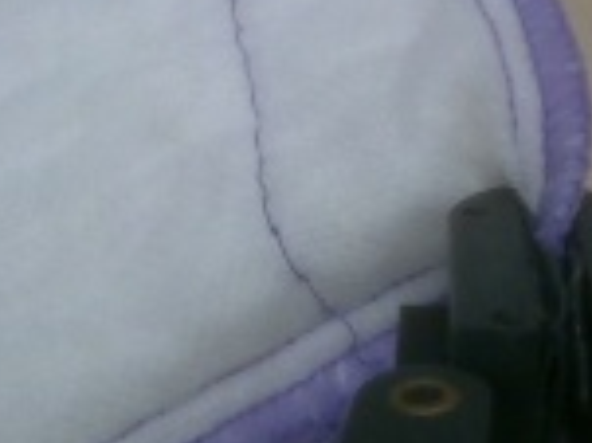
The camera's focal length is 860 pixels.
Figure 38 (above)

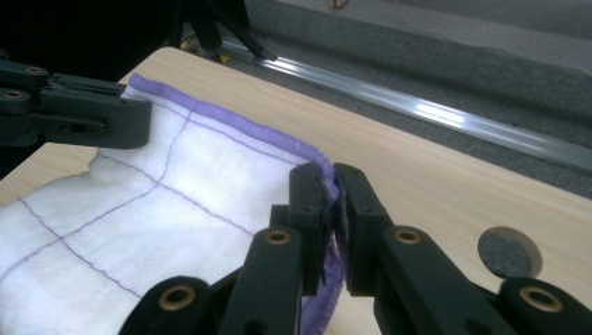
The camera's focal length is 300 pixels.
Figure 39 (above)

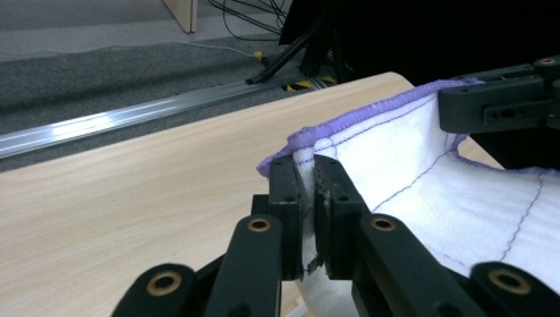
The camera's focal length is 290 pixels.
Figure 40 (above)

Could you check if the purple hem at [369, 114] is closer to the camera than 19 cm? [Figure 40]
yes
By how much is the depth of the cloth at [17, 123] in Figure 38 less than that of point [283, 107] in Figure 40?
27.9 cm
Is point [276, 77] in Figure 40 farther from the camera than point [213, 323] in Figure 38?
yes
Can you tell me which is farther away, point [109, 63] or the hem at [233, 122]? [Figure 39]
point [109, 63]
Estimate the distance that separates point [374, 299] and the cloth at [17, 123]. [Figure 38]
6.0 cm
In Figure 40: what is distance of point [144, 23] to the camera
144.5 cm
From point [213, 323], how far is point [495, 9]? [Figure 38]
5.3 cm
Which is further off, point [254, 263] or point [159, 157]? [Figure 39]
point [159, 157]
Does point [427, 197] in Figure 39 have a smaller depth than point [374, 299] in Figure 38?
no
